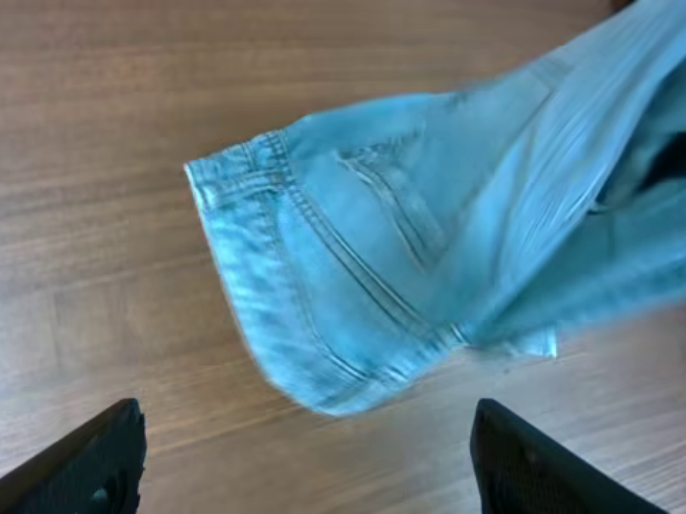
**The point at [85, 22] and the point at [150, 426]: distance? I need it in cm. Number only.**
25.0

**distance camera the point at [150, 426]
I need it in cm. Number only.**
25.9

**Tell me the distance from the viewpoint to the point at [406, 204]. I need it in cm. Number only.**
30.8

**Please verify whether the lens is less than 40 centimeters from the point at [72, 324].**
Yep

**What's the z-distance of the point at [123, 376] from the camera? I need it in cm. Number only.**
25.8

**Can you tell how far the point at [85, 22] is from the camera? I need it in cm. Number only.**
27.7

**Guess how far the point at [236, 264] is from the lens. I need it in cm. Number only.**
29.0

